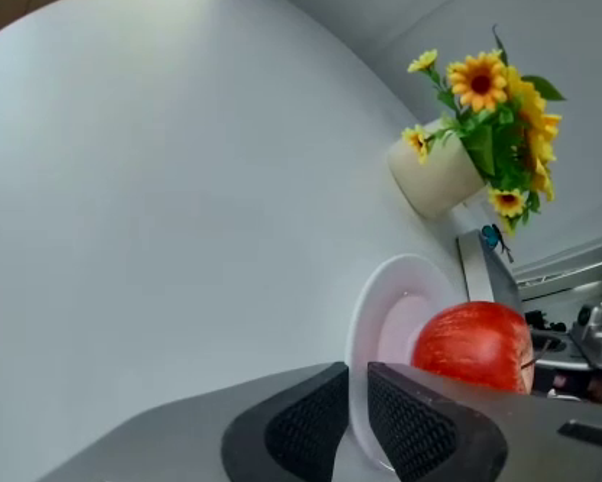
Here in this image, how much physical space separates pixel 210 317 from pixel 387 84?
23.83 inches

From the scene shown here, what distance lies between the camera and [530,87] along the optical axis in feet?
0.29

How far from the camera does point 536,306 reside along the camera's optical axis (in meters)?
2.57

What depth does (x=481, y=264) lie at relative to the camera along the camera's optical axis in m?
0.22

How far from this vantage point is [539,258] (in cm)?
106.5

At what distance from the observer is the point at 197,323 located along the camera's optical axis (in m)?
0.08

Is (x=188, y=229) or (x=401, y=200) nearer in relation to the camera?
(x=188, y=229)

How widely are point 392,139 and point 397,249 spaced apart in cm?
17.4

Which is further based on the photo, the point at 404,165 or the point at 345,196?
the point at 404,165

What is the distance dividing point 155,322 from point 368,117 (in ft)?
0.91

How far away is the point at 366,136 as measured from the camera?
21.5 centimetres

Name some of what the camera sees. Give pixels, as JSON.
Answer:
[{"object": "apple", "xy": [473, 342]}]

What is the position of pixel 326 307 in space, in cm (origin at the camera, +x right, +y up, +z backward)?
(1.2, -3.4, -10.9)

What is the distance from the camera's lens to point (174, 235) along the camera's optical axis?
0.278 feet

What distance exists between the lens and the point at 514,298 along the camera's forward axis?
1.187 ft

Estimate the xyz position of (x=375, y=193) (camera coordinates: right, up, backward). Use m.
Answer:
(0.063, 0.042, -0.179)

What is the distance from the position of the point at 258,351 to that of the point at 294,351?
0.02m

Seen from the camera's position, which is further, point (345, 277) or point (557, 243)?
point (557, 243)
